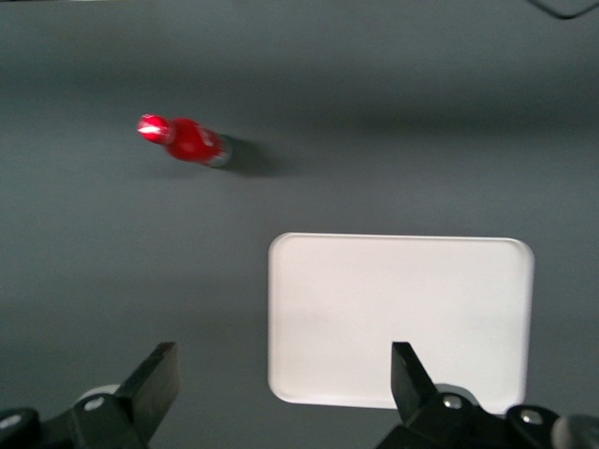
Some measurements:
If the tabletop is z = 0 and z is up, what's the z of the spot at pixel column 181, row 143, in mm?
approx. 123 mm

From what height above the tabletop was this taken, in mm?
approx. 538 mm

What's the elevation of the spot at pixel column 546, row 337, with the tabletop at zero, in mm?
approx. 0 mm

